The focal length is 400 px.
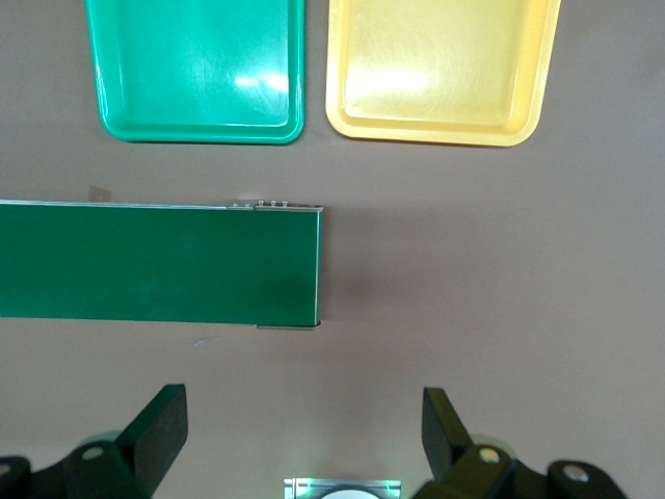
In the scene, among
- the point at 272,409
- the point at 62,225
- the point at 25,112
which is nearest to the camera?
the point at 62,225

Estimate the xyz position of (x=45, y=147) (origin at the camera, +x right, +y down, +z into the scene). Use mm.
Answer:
(-384, -138, 528)

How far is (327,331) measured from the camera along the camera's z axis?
1.969 feet

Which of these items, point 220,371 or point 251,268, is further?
point 220,371

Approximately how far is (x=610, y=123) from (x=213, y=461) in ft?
2.55

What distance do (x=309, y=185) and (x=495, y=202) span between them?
25.5 centimetres

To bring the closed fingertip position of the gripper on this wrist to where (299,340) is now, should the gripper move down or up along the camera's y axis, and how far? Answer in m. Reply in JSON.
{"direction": "down", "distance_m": 0.074}

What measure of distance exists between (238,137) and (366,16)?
0.21m

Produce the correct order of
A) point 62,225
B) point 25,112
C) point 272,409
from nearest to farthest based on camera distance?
point 62,225
point 25,112
point 272,409

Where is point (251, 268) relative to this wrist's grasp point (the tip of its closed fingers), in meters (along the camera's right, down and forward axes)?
(-0.092, -0.038, 0.336)

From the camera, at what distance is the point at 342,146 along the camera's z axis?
1.735 feet

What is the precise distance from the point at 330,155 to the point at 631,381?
583mm

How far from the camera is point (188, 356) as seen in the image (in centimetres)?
61.1

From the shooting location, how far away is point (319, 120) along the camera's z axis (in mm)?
520

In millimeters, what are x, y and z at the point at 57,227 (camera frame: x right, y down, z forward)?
(-336, -29, 482)

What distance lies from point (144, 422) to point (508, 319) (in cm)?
57.3

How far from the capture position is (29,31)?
0.49m

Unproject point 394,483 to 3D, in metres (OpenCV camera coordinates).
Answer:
(0.101, 0.395, 0.678)

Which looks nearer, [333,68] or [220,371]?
[333,68]

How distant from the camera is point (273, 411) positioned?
25.10 inches

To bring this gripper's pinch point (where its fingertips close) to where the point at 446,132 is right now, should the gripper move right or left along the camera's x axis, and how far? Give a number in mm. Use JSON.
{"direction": "right", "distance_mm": 151}

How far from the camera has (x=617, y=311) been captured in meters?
0.59

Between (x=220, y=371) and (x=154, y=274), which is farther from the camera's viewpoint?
(x=220, y=371)

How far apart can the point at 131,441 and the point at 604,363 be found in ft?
2.30

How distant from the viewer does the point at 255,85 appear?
50.7cm

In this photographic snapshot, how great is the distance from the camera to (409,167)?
53.6cm

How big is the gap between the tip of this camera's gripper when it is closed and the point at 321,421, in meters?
0.53
